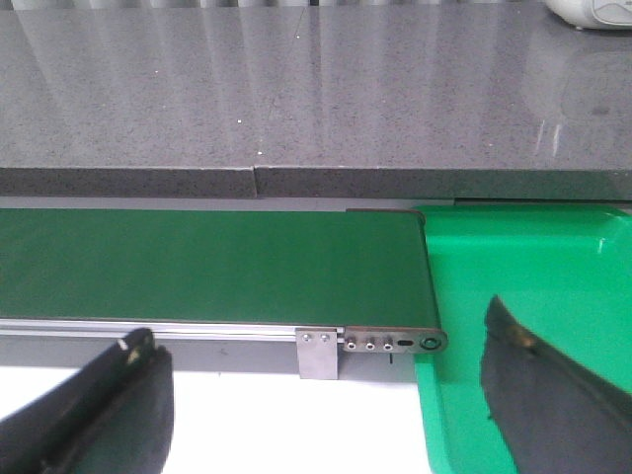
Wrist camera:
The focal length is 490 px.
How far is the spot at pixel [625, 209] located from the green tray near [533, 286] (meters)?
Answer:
0.147 meters
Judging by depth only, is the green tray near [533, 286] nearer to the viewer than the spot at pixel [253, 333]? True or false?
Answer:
false
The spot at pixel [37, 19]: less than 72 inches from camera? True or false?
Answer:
true
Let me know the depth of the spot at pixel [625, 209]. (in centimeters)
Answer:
54.2 centimeters
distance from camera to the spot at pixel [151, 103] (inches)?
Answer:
26.1 inches
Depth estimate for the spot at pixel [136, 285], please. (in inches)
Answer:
16.9 inches
